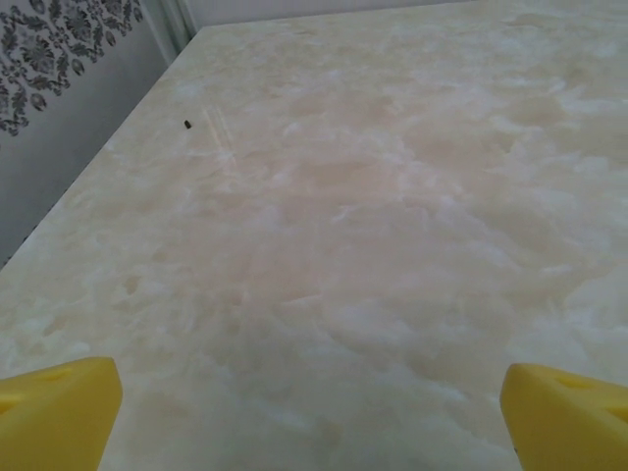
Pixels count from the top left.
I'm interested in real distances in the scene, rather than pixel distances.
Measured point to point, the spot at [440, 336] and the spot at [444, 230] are 65 mm apart.
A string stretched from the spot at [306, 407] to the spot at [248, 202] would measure 142 mm.
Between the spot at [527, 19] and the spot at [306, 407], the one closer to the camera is the spot at [306, 407].
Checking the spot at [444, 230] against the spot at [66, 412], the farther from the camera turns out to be the spot at [444, 230].
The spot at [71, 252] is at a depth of 268 mm.
